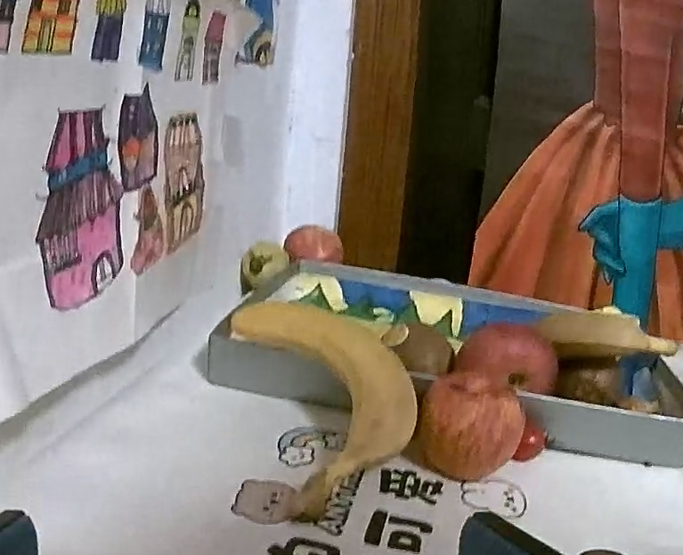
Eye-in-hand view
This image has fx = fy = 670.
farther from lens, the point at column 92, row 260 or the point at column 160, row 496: the point at column 92, row 260
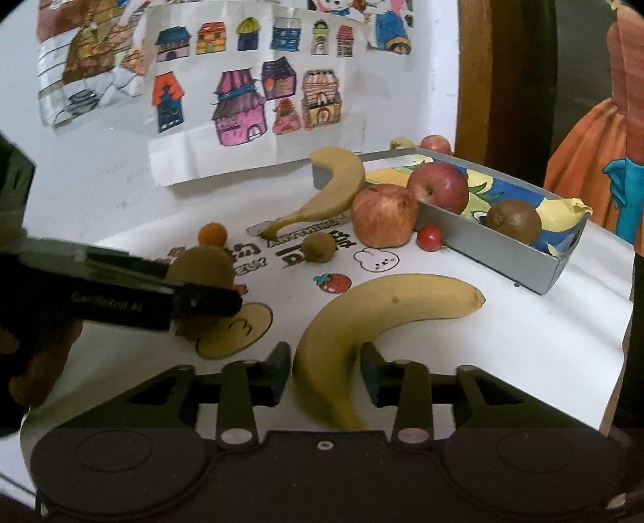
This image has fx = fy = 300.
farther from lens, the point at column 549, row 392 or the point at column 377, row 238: the point at column 377, row 238
